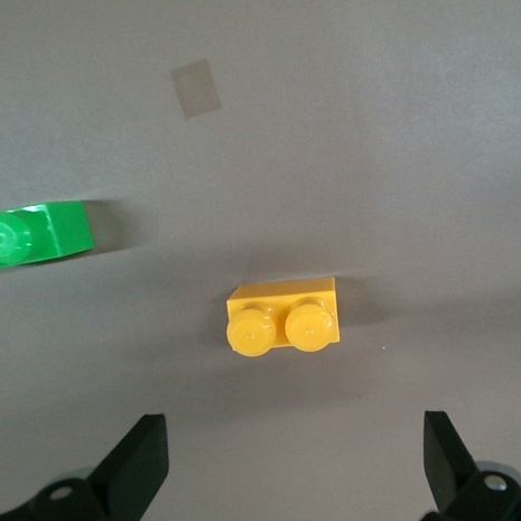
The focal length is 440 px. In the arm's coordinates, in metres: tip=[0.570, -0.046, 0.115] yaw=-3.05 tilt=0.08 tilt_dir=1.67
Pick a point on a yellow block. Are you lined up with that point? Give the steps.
Yellow block: at (272, 314)
Going straight down, the gripper lands at: (305, 349)
Gap right in the image: about -0.019 m
Gap up in the image: about 0.017 m
Image right, in the arm's axes = (cos(yaw), sin(yaw)) = (cos(-3.05), sin(-3.05)) = (-0.996, -0.091)
Image up, in the arm's axes = (-sin(yaw), cos(yaw)) = (0.091, -0.996)
Move = gap right * image right + gap up * image up = -0.019 * (-0.996, -0.091) + 0.017 * (0.091, -0.996) = (0.020, -0.015) m
New position = tip + move = (0.570, -0.046) + (0.020, -0.015) = (0.590, -0.061) m
Length of the move = sqrt(0.020^2 + (-0.015)^2) = 0.025 m
Lined up (within 0.02 m)? 0.025 >= 0.02, so no
